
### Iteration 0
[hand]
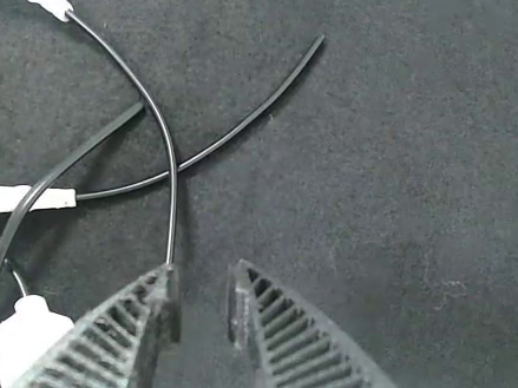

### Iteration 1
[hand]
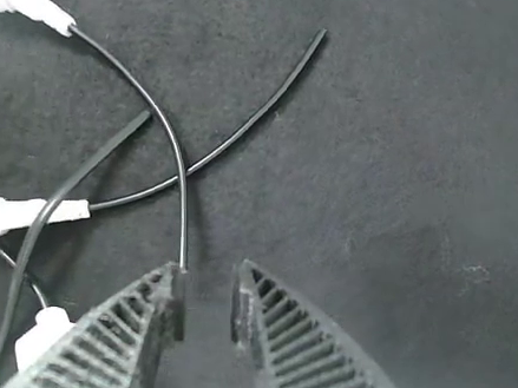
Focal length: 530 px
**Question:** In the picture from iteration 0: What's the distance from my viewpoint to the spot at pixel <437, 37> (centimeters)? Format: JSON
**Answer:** {"value_cm": 23.9}


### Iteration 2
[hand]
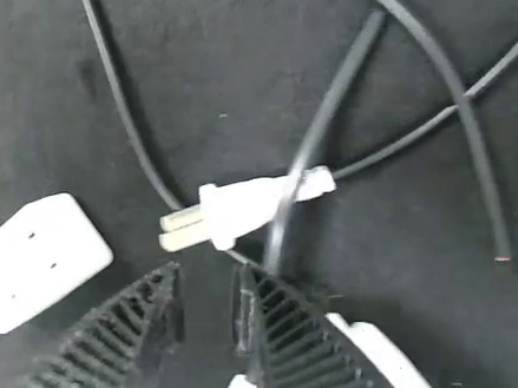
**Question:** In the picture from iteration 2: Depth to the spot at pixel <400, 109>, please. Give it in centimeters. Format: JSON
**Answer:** {"value_cm": 16.0}

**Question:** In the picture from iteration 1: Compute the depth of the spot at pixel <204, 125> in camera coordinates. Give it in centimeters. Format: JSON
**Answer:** {"value_cm": 22.5}

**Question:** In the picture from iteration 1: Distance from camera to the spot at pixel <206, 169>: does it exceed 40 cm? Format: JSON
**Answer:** {"value": false}

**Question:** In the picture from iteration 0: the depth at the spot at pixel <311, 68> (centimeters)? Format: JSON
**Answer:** {"value_cm": 23.3}

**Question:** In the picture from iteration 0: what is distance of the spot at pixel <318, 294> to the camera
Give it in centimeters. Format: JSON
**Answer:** {"value_cm": 20.4}

